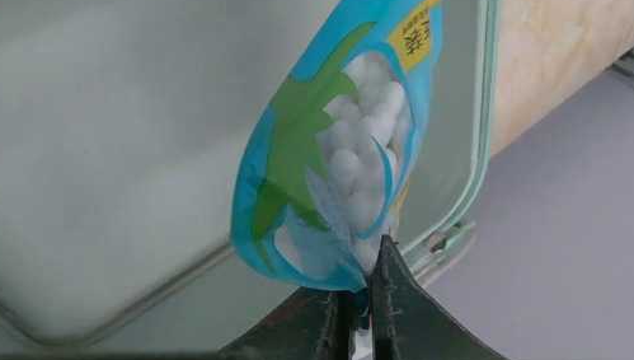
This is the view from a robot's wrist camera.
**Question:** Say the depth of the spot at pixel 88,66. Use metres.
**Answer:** 0.231

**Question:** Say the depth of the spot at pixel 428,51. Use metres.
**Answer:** 0.128

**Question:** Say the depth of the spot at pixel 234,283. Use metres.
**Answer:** 0.322

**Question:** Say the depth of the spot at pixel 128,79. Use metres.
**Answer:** 0.244

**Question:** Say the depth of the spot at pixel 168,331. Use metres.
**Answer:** 0.314

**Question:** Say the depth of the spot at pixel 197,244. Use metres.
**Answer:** 0.325

